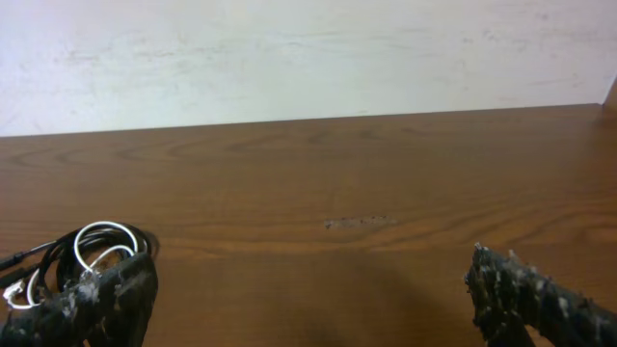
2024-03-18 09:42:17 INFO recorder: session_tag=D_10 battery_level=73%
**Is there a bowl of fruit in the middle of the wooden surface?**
No, there isn't one.

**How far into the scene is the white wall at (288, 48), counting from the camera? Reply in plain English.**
From the look of it, the white wall at (288, 48) is 53 centimeters from the camera.

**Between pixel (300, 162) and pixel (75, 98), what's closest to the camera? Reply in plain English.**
Of pixel (300, 162) and pixel (75, 98), the lower depth value goes to pixel (300, 162).

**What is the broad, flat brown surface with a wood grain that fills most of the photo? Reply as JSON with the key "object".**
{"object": "table"}

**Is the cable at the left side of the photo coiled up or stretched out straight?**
It is coiled up.

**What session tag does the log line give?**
The session tag is D_10.

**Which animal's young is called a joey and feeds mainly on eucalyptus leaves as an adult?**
The koala

